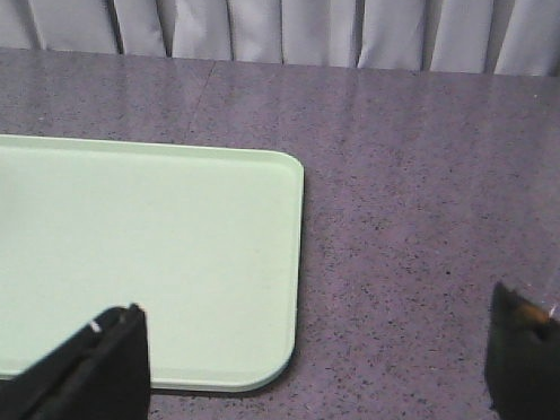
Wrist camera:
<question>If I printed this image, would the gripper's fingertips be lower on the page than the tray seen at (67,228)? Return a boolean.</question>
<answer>True.</answer>
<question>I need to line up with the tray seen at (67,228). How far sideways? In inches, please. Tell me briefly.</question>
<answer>7.4 in left to line up with the tray.</answer>
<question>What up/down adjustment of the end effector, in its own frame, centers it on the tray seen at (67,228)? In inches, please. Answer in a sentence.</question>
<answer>Shift 4.3 in down.</answer>
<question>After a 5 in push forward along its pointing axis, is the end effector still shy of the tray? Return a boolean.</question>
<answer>True</answer>
